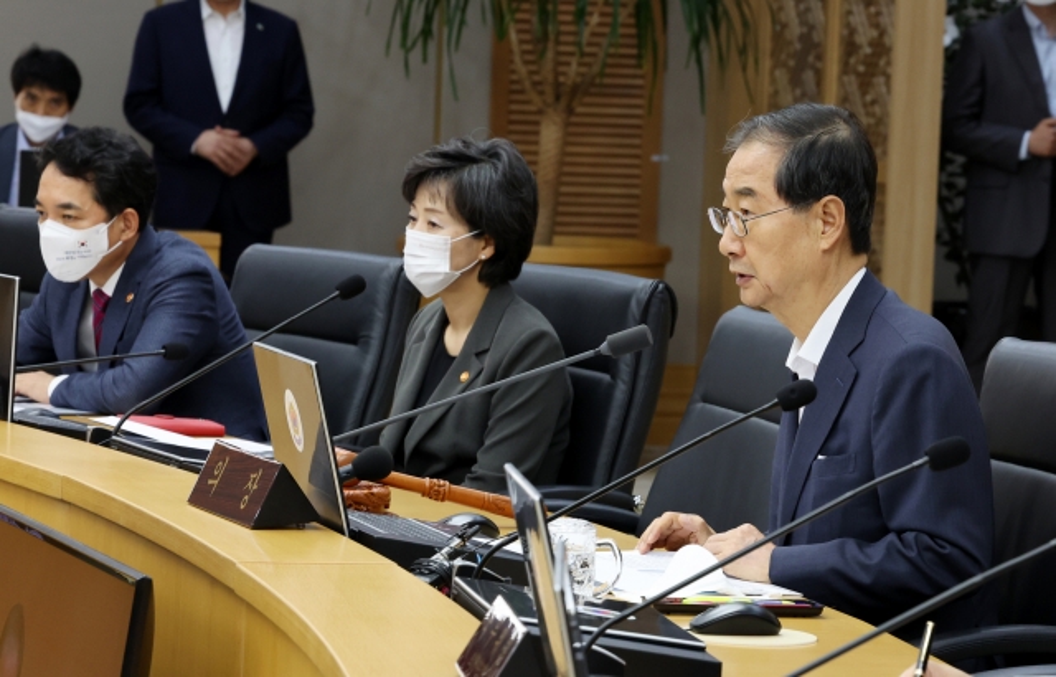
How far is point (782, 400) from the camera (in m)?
3.16
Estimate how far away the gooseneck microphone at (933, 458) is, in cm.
264.5
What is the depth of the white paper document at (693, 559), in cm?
332.4
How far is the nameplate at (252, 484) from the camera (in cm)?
342.0
